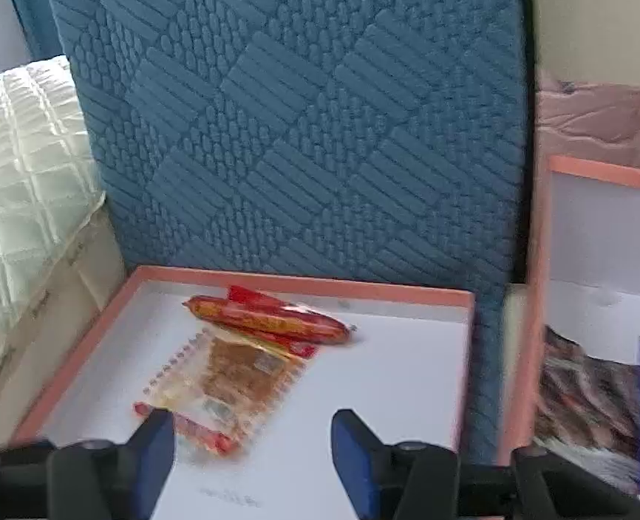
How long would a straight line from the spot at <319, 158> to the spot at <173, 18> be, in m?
Just about 0.151 m.

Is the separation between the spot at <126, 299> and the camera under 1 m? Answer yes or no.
Yes

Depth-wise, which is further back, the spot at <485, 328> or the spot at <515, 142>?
It's the spot at <485, 328>.

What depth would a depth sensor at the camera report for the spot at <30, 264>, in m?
0.398 m from the camera.

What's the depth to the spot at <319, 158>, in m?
0.402 m or so.

